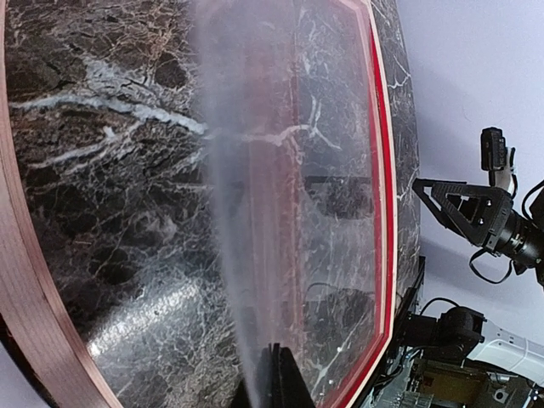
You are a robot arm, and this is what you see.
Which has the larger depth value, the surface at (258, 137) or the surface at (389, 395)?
the surface at (389, 395)
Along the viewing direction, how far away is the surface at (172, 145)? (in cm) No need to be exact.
12 centimetres
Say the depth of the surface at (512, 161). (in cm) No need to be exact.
26 centimetres
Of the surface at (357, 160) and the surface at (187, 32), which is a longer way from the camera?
the surface at (357, 160)
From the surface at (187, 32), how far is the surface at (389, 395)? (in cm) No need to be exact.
71 centimetres
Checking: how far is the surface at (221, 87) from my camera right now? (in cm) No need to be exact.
14 centimetres
